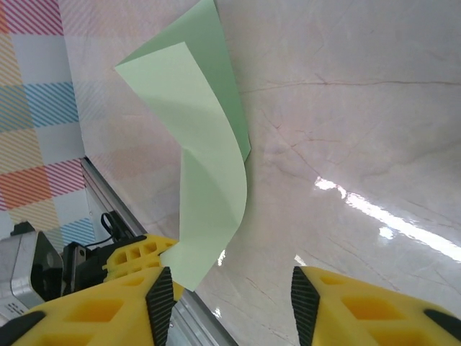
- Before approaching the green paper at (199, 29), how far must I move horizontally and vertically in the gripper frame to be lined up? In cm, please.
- The gripper should go 1.9 centimetres left and 7.6 centimetres up.
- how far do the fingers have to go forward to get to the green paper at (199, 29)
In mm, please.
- Around 126 millimetres to go.
